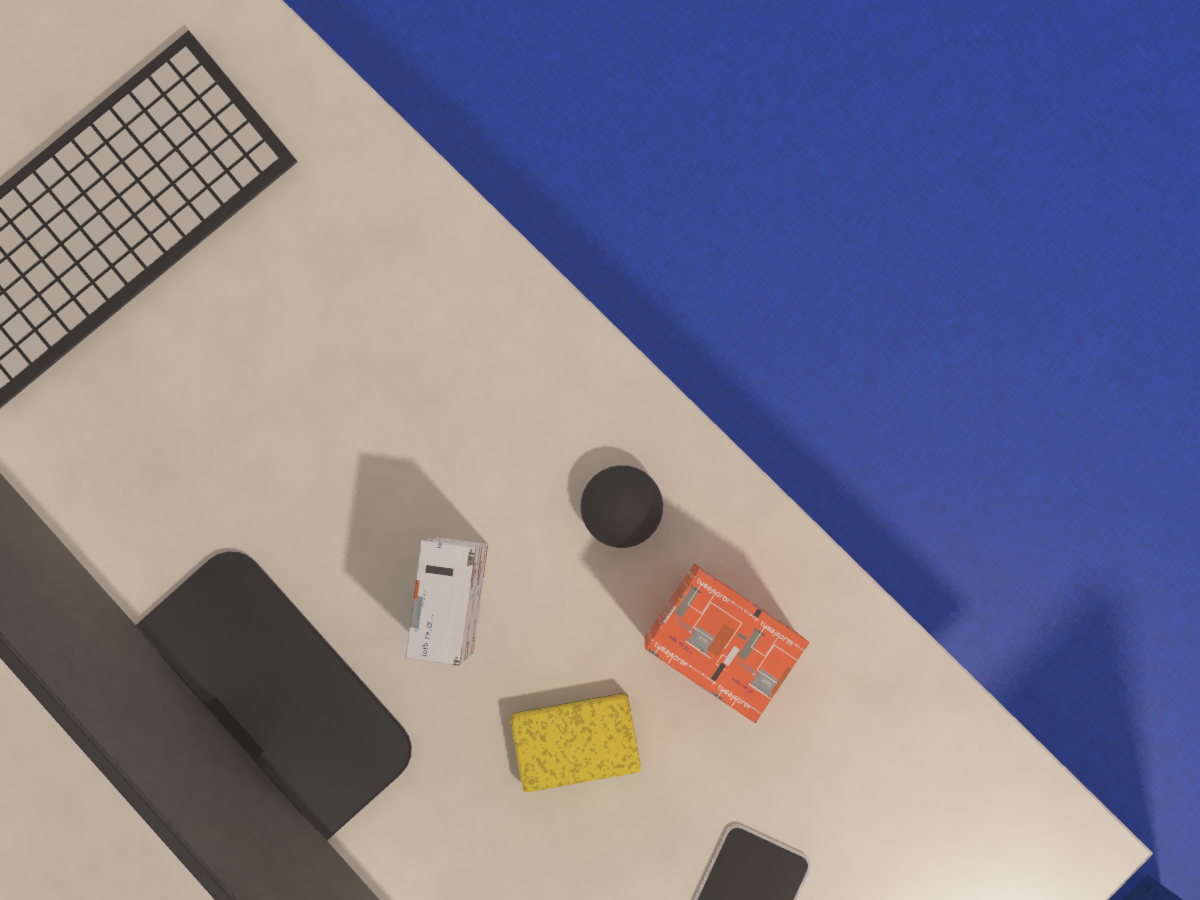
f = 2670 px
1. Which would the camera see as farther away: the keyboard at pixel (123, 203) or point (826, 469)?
point (826, 469)
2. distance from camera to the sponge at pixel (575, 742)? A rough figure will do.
2.0 m
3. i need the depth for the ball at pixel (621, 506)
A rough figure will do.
2.0 m
